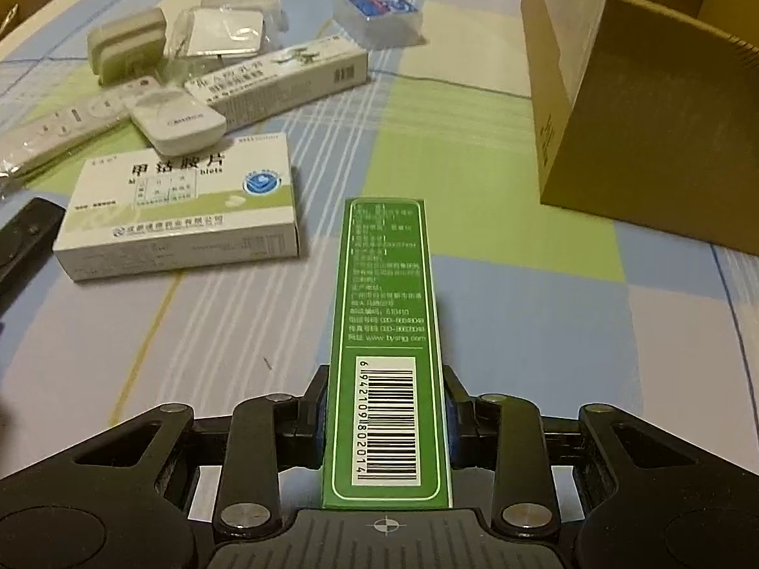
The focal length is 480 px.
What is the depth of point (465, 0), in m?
0.46
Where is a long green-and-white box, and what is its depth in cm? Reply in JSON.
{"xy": [385, 459], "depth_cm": 9.4}
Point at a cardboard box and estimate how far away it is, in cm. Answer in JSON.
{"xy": [142, 210], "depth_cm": 20.7}
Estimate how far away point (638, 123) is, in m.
0.21
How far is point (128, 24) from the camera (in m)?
0.29
